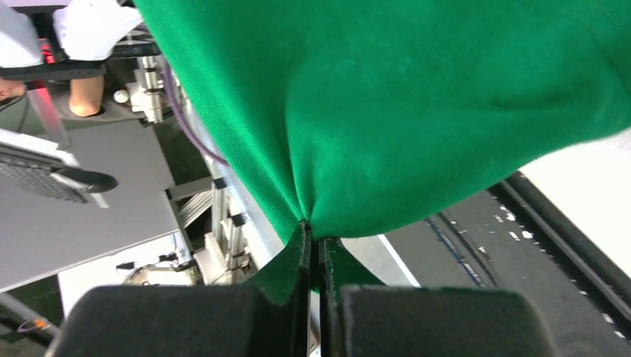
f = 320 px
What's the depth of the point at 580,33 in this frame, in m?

Roughly 0.139 meters.

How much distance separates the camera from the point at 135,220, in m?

Roughly 1.848 meters.

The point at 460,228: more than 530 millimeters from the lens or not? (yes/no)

No.

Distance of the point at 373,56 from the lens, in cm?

Roughly 15.0 centimeters.

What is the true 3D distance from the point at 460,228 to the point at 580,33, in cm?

Roughly 14.4 centimeters.

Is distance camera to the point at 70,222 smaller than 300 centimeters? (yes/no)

Yes.

